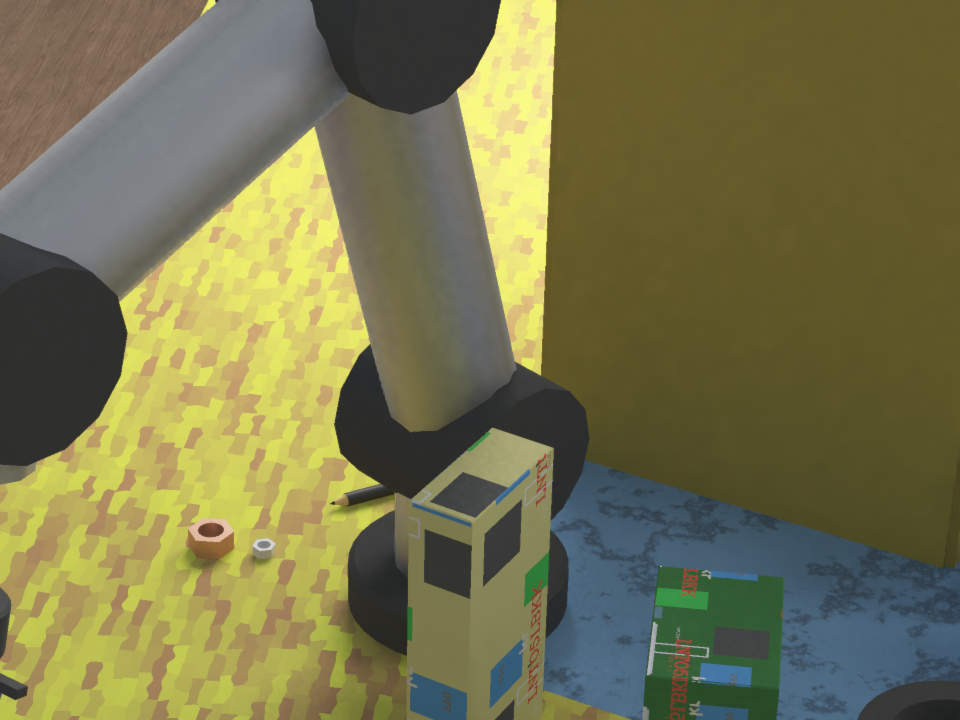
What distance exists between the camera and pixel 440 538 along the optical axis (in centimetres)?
141.6

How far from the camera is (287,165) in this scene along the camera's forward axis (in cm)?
218.2

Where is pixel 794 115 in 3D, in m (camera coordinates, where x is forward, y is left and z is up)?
(1.611, -0.190, 0.148)

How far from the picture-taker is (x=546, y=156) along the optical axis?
220.8cm

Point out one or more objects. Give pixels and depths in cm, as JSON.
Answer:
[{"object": "nut", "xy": [211, 538], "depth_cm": 169.3}]

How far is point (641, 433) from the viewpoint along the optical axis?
1.774 meters

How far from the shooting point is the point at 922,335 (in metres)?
1.637

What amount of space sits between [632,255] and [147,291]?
1.468ft

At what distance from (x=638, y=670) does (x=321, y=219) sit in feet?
2.031

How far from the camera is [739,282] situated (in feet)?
5.522

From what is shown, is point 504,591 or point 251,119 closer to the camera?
point 251,119

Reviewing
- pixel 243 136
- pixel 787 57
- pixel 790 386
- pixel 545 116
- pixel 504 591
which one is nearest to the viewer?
pixel 243 136

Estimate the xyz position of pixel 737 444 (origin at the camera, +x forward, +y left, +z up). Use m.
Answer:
(1.740, -0.168, -0.055)

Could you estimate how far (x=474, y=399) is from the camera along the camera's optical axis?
60.41 inches

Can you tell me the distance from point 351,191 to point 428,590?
21.9cm

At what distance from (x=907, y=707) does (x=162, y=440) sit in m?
0.572

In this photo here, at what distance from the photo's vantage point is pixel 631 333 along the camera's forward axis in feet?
5.712

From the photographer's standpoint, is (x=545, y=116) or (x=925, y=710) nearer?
(x=925, y=710)
